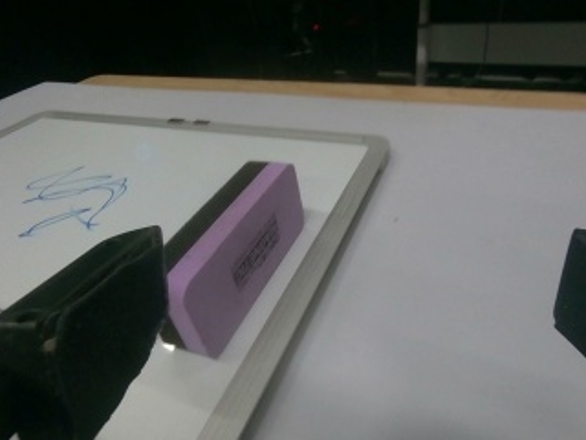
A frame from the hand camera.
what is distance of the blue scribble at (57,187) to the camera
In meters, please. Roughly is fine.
It's roughly 0.35 meters from the lens.
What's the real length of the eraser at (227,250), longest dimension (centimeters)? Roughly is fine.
Around 11 centimeters, longest side.
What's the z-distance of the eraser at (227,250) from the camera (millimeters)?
190 millimeters or so.
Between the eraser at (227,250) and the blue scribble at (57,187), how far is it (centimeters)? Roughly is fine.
roughly 25 centimeters
